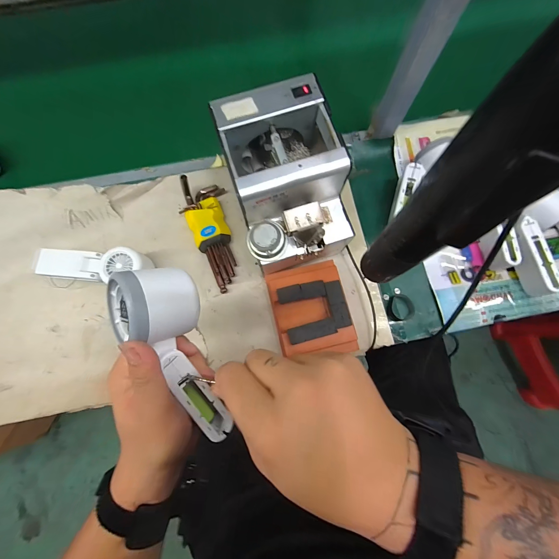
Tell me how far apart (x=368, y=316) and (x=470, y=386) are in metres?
1.085

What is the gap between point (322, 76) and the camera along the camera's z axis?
0.581 metres

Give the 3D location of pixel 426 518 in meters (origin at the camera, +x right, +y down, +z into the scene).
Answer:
(0.074, 0.120, 0.134)

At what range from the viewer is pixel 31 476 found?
1098 millimetres

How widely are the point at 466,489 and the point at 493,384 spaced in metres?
1.295

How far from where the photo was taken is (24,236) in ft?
1.313

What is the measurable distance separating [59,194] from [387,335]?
522 mm

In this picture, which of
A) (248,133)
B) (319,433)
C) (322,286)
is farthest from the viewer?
(322,286)

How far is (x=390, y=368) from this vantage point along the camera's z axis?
50.9cm

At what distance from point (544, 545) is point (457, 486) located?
0.039 meters

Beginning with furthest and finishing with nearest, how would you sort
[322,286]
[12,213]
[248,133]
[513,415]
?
[513,415] > [12,213] > [322,286] > [248,133]

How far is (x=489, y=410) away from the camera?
44.27 inches

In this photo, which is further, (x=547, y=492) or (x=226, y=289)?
(x=226, y=289)

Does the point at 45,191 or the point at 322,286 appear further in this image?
the point at 45,191

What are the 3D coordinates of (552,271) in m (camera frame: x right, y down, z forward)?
(0.370, -0.011, 0.364)

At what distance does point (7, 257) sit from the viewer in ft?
1.323

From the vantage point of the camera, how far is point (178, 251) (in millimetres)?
417

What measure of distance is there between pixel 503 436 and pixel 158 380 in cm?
147.9

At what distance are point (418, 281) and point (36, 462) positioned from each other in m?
1.588

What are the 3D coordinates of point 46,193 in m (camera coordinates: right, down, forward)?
(-0.342, -0.127, 0.393)

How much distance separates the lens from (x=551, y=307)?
1.281ft

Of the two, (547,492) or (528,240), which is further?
(528,240)

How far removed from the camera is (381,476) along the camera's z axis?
0.144 meters
